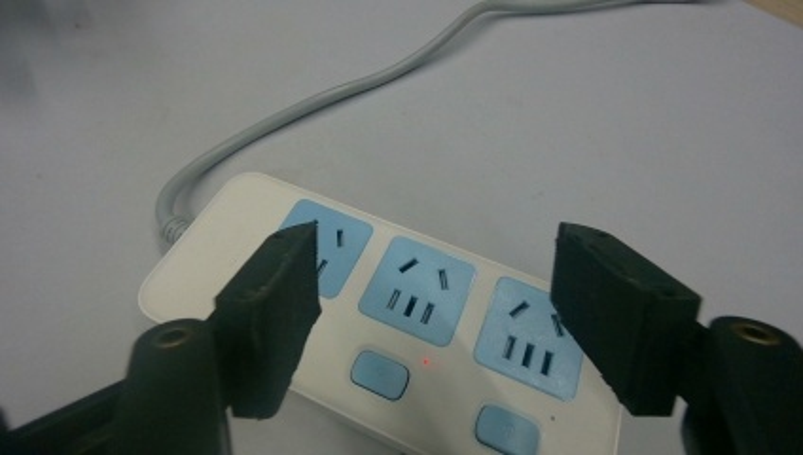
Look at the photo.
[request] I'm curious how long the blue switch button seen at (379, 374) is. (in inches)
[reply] It comes to about 0.7 inches.
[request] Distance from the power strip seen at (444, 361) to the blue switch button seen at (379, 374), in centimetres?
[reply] Roughly 2.1 centimetres.
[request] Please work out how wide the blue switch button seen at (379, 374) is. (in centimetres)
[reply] 1.1 centimetres, roughly.
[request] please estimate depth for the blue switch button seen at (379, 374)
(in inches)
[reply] The camera is 5.1 inches from the blue switch button seen at (379, 374).
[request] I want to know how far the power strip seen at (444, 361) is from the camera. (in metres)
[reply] 0.134 metres from the camera.
